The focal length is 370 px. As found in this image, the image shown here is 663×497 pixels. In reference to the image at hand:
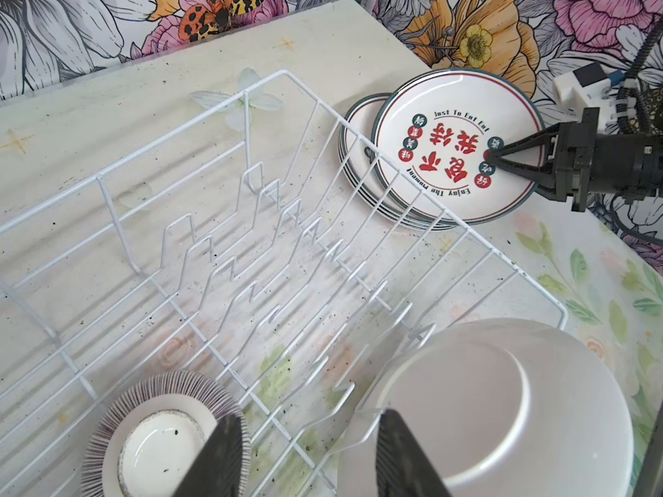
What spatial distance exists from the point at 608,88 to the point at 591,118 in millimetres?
73

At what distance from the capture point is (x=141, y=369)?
1.024 ft

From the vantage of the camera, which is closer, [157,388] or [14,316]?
[157,388]

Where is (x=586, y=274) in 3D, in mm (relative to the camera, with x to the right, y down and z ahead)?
(336, 30, 516)

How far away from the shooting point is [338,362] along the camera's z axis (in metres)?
0.365

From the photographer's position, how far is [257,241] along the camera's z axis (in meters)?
0.395

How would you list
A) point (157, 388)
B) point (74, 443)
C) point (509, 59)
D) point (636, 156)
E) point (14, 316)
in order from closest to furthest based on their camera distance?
point (157, 388)
point (74, 443)
point (14, 316)
point (636, 156)
point (509, 59)

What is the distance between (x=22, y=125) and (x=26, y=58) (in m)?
0.077

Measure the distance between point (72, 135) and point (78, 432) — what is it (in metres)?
0.282

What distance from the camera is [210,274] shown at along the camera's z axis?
1.182ft

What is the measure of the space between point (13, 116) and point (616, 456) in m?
0.564

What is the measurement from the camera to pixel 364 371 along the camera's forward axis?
36.9 cm

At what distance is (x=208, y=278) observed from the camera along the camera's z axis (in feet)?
1.176

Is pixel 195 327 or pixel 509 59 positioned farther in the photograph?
pixel 509 59

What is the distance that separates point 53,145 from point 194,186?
151 millimetres

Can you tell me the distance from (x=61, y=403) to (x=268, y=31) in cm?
51.9

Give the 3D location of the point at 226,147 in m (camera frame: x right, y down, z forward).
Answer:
(-0.129, -0.116, 0.437)

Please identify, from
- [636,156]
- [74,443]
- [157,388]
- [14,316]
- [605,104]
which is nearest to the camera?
[157,388]

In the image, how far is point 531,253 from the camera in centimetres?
50.5

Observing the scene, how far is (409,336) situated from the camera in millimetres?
400

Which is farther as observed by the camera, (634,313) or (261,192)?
(634,313)

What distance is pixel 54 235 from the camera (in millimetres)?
336

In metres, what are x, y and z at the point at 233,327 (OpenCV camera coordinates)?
(-0.093, 0.068, 0.350)
